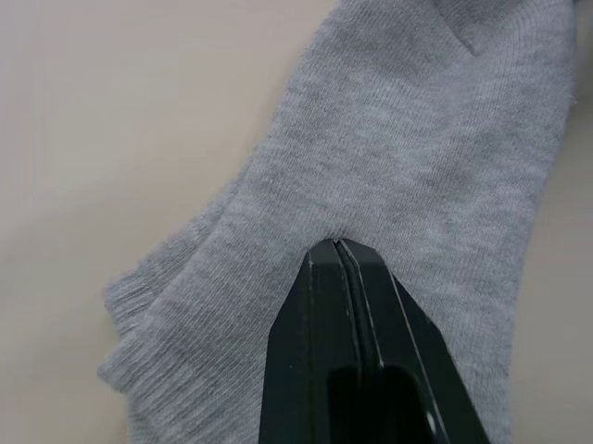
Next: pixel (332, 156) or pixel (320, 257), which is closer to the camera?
pixel (320, 257)
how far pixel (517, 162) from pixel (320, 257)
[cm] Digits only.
6.5
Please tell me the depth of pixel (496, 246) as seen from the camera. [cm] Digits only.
9.2
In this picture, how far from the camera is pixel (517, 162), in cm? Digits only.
10.0
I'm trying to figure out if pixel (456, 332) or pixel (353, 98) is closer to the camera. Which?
pixel (456, 332)
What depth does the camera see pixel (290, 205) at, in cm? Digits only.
9.6
